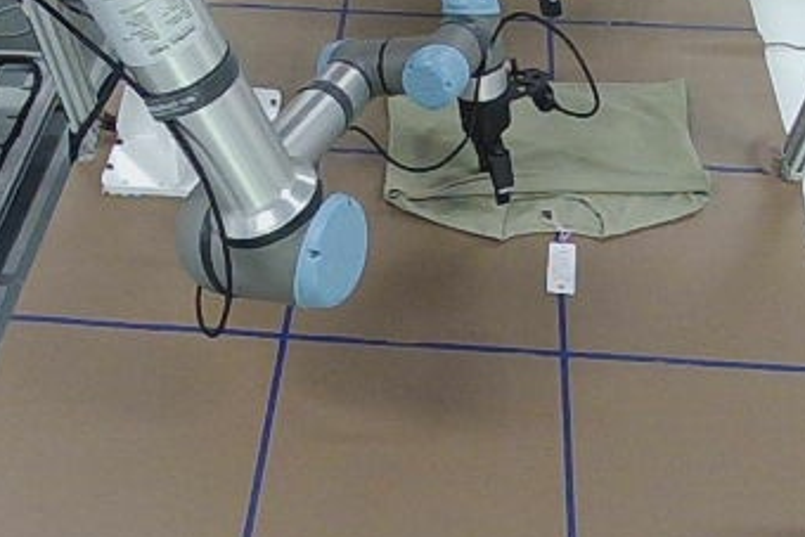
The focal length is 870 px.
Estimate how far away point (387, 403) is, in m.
1.186
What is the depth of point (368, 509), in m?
1.096
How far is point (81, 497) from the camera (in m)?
1.104
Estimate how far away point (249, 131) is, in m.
0.776
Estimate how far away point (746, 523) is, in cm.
108.6
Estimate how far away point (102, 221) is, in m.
1.382
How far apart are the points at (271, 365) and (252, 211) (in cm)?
42.2
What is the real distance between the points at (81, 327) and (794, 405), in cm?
100.3
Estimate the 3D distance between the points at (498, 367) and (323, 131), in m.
0.398
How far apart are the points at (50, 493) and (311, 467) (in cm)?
33.0
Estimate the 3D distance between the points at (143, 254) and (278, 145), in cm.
60.2
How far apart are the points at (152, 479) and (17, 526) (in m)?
0.170
